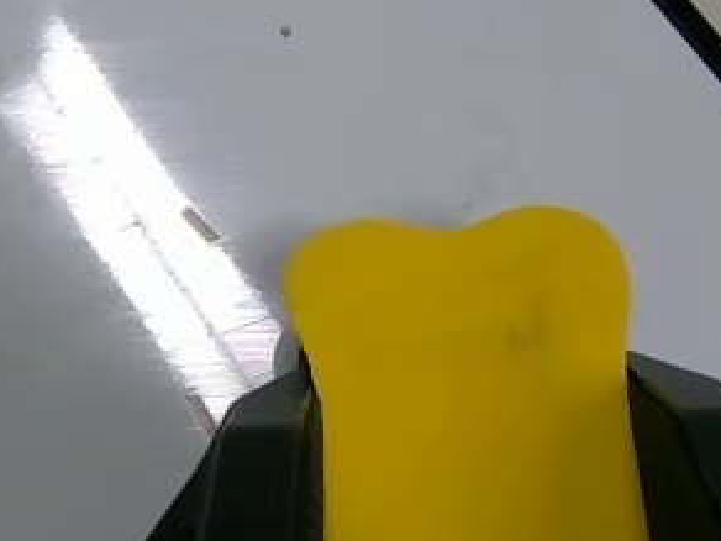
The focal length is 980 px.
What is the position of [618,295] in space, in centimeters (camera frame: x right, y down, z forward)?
(2.5, 0.2, 9.5)

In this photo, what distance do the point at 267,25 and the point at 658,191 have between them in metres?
0.051

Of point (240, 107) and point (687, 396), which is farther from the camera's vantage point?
point (240, 107)

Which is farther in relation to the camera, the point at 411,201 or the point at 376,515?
the point at 411,201

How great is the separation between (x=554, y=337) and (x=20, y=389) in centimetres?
5.6

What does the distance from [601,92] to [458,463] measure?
0.056 m

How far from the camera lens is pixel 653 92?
121 mm

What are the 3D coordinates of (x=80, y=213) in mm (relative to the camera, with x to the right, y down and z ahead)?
(-32, -6, 112)

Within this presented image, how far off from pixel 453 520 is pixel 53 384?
1.86 inches

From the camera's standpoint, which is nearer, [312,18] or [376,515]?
[376,515]

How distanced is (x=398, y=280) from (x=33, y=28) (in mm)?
57

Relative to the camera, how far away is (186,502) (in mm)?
74

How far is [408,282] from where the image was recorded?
0.095 meters

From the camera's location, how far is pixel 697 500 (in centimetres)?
7.2

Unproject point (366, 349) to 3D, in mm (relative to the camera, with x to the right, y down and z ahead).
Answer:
(1, 7, 92)

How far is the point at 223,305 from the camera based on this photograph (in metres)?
0.110

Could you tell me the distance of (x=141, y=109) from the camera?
116 millimetres

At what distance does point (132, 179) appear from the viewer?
0.373ft

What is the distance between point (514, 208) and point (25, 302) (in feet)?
0.182

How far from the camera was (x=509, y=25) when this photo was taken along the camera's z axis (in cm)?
12.3

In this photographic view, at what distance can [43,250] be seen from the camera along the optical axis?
0.360 feet
